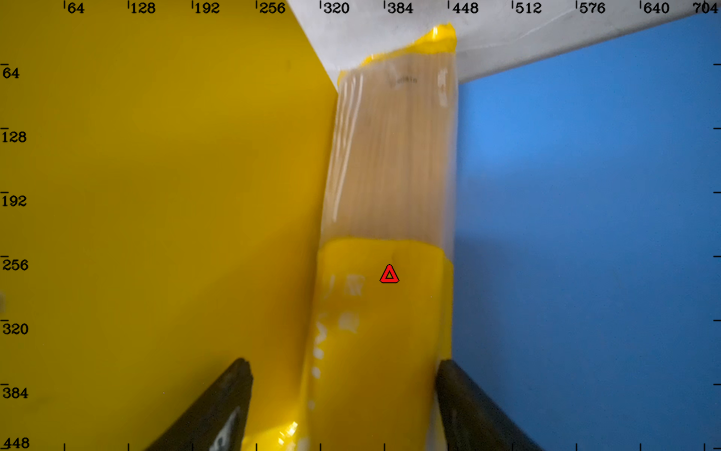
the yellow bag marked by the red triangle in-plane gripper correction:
Right 2.0 cm and up 2.3 cm.
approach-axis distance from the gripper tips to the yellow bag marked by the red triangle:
2.5 cm.
